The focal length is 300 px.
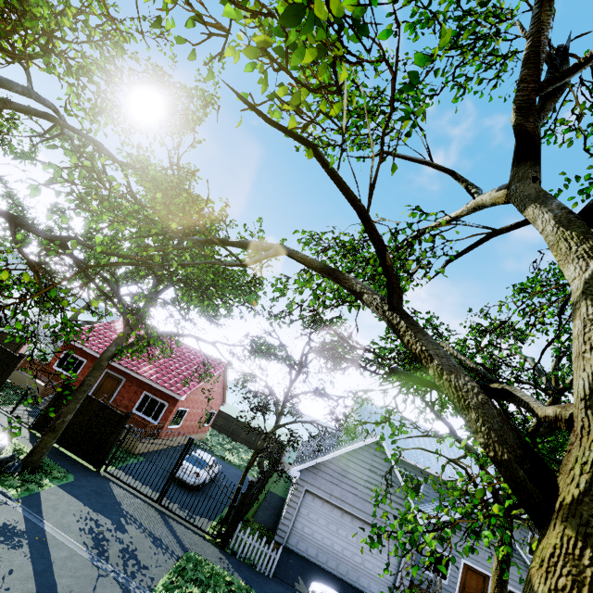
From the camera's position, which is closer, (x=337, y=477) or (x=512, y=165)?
(x=512, y=165)

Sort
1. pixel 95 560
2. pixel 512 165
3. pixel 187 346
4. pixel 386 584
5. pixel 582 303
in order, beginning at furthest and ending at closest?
pixel 187 346
pixel 386 584
pixel 95 560
pixel 512 165
pixel 582 303

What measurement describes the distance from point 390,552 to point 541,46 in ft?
31.9

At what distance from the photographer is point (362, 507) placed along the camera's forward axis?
14039mm

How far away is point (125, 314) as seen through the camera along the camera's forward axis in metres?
14.1

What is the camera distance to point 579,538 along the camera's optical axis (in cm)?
157

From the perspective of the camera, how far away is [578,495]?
1.68 meters

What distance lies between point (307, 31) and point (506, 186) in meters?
3.69

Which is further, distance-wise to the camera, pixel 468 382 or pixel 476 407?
pixel 468 382

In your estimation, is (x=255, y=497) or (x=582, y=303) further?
(x=255, y=497)

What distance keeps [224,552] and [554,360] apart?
15093mm

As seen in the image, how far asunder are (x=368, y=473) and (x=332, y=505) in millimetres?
2264

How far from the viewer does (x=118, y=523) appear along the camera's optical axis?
34.9 feet

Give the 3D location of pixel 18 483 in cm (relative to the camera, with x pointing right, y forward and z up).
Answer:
(-950, 1012, -637)

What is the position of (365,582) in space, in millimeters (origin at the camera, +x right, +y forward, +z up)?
(3048, 13094, -12623)

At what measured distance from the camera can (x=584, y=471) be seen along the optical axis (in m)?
1.73

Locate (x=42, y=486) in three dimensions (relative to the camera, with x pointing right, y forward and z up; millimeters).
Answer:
(-9181, 10703, -6873)

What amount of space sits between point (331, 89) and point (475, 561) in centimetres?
2437

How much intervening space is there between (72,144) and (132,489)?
1556 centimetres

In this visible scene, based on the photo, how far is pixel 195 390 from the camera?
853 inches

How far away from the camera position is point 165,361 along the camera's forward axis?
22.3 m

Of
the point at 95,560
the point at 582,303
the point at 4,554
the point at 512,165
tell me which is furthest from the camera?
the point at 95,560

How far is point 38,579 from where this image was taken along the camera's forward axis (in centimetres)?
731
